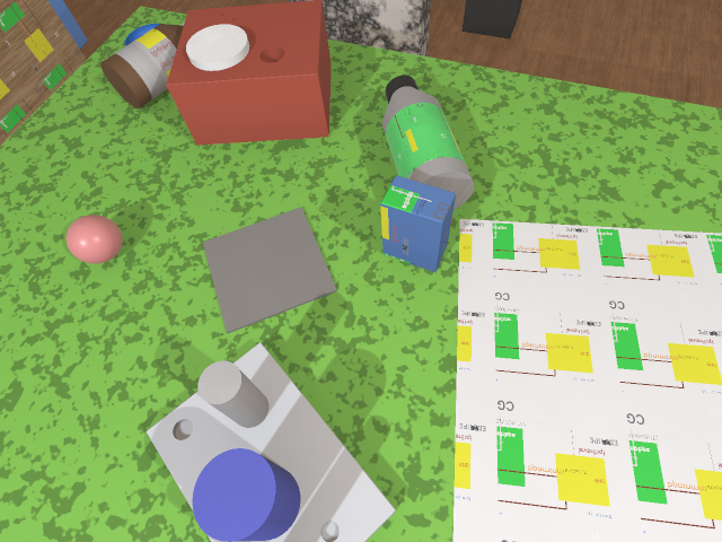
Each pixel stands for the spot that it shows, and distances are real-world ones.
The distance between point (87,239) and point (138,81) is 18.6 cm.
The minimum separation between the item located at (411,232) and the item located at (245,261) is 4.6 cm.
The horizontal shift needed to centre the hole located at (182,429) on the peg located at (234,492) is 7.4 cm.
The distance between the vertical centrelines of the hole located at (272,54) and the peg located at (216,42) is 4.9 cm.
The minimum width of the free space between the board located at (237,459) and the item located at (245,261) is 2.3 cm.
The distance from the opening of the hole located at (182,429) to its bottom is 0.4 cm.
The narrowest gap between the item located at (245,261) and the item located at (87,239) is 6.5 cm.
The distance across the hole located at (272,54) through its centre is 2.2 cm.
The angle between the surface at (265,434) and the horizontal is 0 deg.
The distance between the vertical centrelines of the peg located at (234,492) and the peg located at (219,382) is 5.8 cm.
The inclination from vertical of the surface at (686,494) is 90 deg.
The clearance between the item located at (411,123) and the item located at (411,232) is 1.0 cm.
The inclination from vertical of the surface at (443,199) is 89 deg.
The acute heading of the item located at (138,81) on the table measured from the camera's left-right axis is 51 deg.
